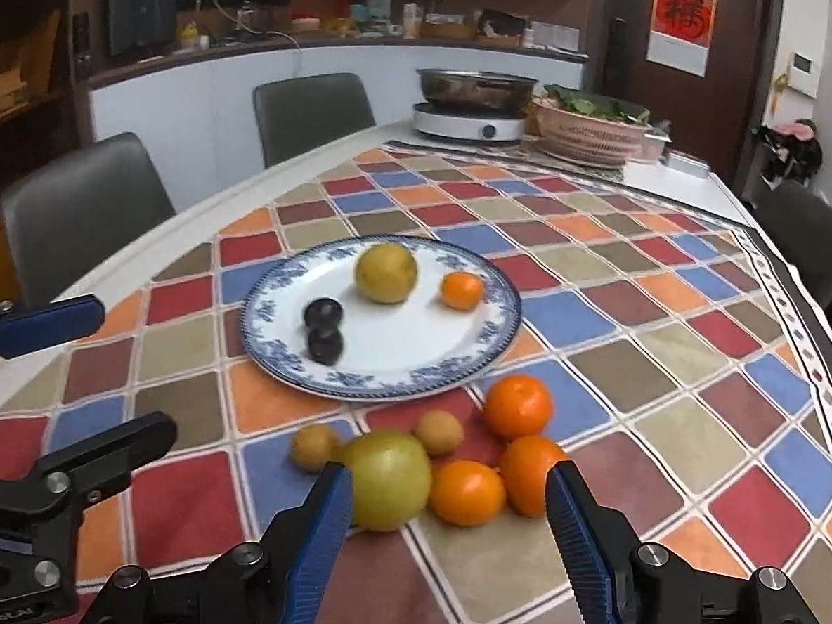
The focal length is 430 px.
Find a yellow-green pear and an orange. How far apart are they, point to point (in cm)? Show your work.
Yellow-green pear: pixel (386, 272), depth: about 32.2 cm
Orange: pixel (468, 491), depth: about 19.7 cm
Gap across the image: about 13.9 cm
Depth gap = 32.2 - 19.7 = 12.5 cm
Total distance = sqrt(gap across the image^2 + depth gap^2) = sqrt(13.9^2 + 12.5^2) = 18.7 cm
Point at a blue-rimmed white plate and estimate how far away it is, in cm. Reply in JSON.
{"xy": [485, 321], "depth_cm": 32.8}
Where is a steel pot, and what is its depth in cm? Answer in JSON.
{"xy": [475, 103], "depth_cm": 76.7}
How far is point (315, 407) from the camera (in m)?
0.262
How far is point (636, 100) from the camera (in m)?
1.911
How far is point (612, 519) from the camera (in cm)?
8.9
